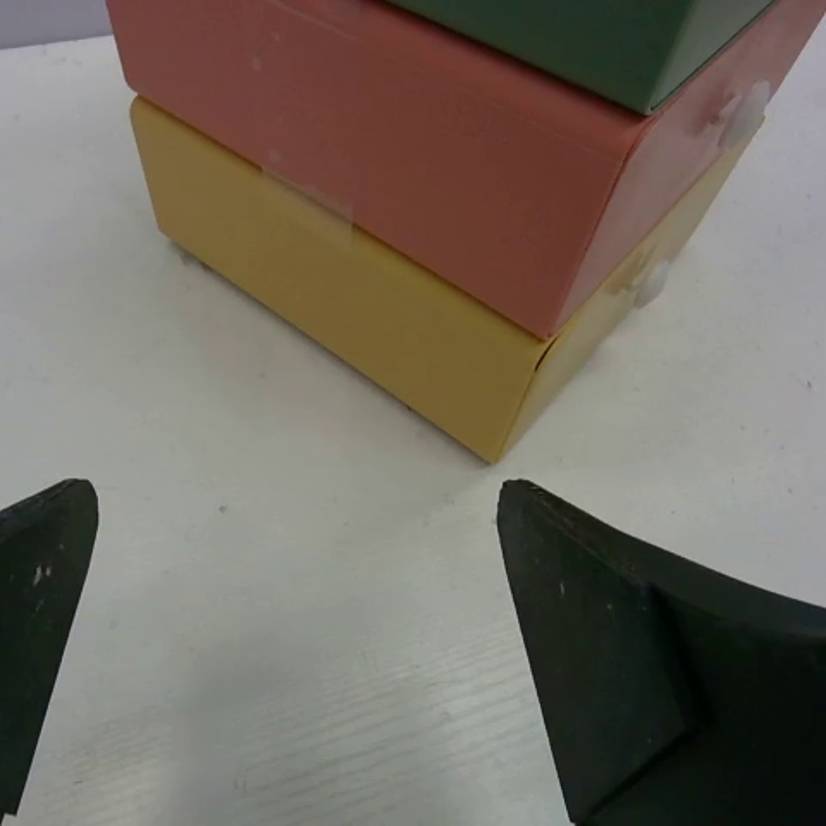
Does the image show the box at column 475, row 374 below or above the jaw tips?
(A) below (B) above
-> B
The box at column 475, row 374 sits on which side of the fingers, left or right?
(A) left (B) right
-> B
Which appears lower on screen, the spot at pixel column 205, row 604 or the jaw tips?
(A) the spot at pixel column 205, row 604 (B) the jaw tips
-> A
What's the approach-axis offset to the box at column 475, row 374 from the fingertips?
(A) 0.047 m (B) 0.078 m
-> B
